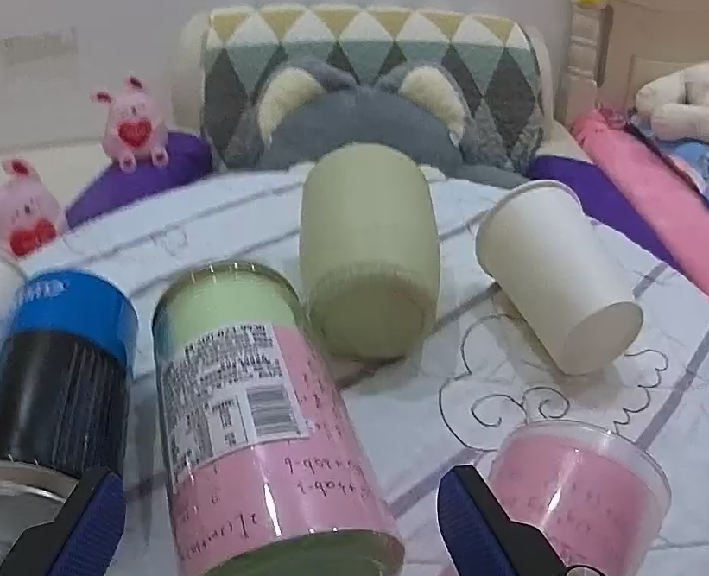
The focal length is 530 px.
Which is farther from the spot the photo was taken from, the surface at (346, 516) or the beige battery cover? I don't see the beige battery cover anywhere in the frame.
Locate a blue-black can and estimate the distance from the camera (millimetres). (57, 397), 157 mm
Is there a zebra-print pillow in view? No
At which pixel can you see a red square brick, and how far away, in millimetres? I can't answer that: there isn't a red square brick in the photo.
Which sits closer to the camera, the surface at (19, 51) or the surface at (287, 102), in this frame? In this photo, of the surface at (19, 51) and the surface at (287, 102), the one closer to the camera is the surface at (287, 102).
Depth estimate for the surface at (122, 16), please. The depth of the surface at (122, 16) is 1055 mm.
